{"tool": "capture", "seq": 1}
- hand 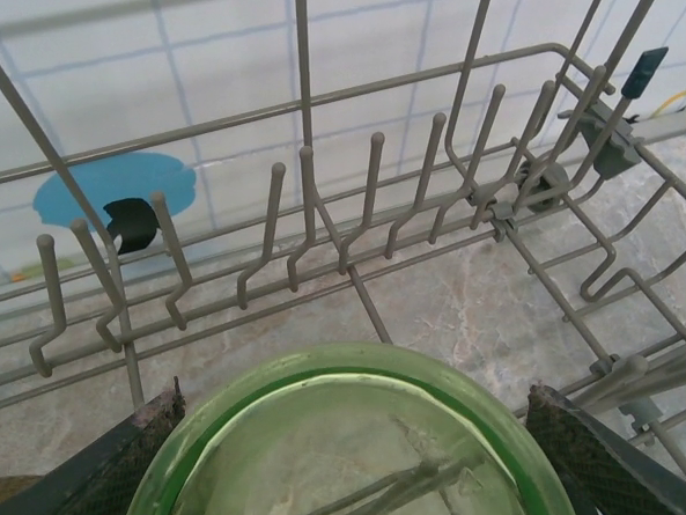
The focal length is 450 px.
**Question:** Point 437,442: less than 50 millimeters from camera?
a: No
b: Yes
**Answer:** a

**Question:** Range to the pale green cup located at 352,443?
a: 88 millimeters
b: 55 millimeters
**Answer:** a

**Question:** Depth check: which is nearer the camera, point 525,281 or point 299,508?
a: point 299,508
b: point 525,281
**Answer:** a

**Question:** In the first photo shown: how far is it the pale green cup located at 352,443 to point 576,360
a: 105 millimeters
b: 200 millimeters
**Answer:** b

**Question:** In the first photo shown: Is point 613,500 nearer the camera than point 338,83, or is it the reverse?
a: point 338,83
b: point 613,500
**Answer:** b

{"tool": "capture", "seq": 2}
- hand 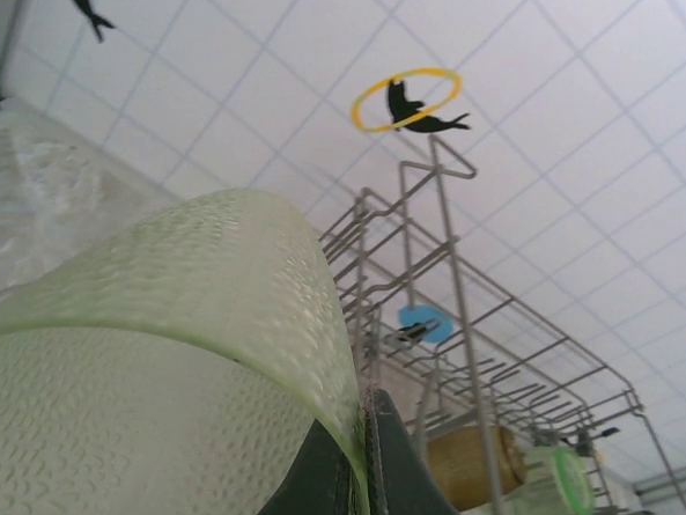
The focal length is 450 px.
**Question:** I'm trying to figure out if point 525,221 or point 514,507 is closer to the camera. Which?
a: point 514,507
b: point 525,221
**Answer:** a

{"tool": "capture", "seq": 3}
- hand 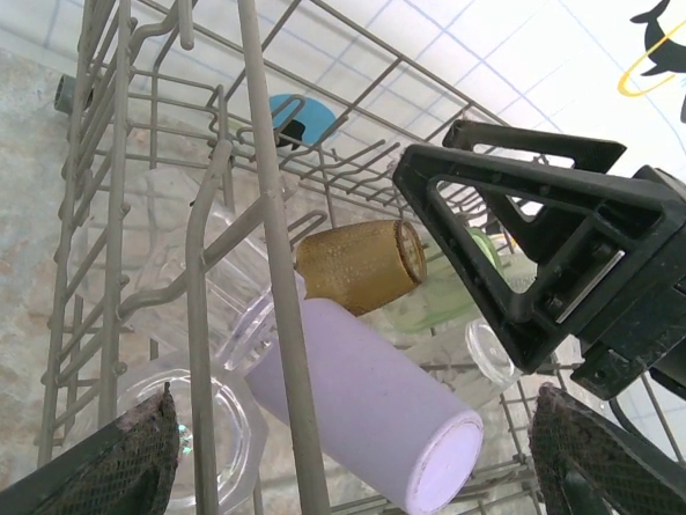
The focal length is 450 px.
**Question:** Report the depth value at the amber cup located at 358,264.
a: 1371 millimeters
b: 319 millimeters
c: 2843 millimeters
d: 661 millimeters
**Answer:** b

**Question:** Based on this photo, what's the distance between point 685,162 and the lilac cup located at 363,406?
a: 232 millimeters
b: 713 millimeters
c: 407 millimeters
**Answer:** b

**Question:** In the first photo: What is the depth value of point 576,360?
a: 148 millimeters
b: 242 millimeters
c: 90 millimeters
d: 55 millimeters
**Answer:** b

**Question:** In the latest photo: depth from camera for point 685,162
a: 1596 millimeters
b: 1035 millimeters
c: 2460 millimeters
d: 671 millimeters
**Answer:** d

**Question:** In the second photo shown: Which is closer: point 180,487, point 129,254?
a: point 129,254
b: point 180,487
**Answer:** a

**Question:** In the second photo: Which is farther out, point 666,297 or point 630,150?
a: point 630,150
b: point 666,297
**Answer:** b

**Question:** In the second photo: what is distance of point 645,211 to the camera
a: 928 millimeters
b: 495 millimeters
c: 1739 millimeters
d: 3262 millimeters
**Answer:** b

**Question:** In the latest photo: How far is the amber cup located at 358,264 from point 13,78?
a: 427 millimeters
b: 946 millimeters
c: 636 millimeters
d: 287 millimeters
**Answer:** d

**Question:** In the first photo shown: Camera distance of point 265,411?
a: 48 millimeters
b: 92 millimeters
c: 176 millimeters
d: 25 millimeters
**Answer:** b

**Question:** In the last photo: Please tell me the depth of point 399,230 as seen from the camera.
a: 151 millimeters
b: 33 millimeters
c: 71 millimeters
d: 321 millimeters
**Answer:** d

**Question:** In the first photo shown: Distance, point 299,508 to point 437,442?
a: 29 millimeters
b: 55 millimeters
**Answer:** a

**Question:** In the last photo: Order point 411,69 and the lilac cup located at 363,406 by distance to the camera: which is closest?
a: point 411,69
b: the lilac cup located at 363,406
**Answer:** b

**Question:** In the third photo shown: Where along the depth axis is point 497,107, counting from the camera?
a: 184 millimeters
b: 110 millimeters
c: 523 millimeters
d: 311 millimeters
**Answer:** c

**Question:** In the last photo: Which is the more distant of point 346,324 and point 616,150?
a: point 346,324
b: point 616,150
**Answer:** a

